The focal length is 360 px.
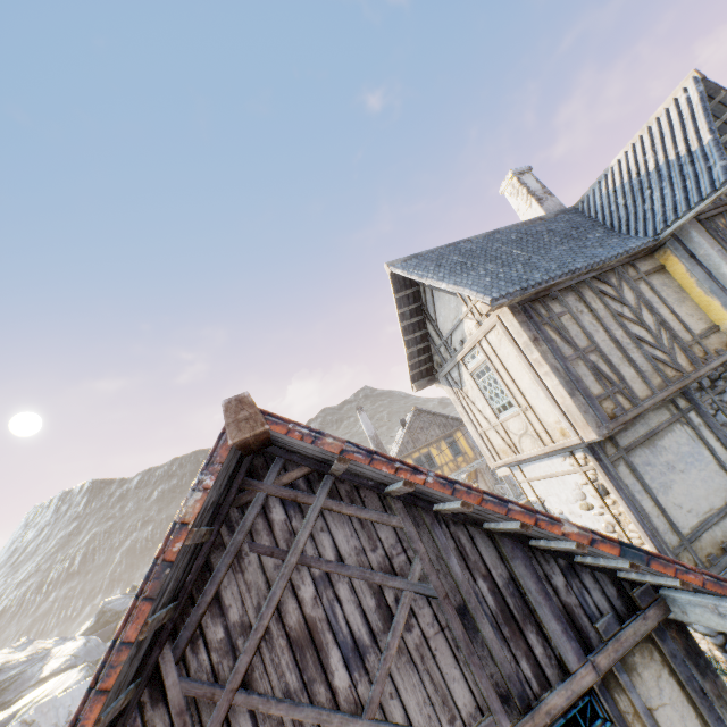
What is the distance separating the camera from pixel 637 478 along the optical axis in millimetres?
7023

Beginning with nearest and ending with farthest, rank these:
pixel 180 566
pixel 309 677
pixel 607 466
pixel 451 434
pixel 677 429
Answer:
pixel 180 566
pixel 309 677
pixel 607 466
pixel 677 429
pixel 451 434

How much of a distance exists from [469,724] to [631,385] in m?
6.73

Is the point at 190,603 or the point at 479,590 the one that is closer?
the point at 190,603

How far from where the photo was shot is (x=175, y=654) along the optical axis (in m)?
2.51

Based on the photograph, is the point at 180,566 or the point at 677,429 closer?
the point at 180,566

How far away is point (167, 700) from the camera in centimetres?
244

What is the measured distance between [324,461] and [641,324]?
8.07 metres

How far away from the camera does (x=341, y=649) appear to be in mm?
2711

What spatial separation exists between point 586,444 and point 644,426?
1.53 m

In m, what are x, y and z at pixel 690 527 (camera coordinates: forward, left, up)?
(6.80, -6.11, -3.07)

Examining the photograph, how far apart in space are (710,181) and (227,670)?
10.9m

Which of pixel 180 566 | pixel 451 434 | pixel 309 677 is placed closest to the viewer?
pixel 180 566

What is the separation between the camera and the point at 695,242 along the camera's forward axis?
8109 mm

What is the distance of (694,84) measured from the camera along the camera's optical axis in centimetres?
846

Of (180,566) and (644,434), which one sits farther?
(644,434)

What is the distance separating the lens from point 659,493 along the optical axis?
698cm

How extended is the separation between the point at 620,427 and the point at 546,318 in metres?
2.46

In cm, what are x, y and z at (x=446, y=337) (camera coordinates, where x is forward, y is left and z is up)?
(1005, -231, 71)

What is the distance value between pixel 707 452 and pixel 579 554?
686 cm

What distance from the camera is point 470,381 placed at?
31.6 feet

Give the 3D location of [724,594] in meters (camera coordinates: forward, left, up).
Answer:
(2.68, -2.65, -1.70)

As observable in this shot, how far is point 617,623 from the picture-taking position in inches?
120
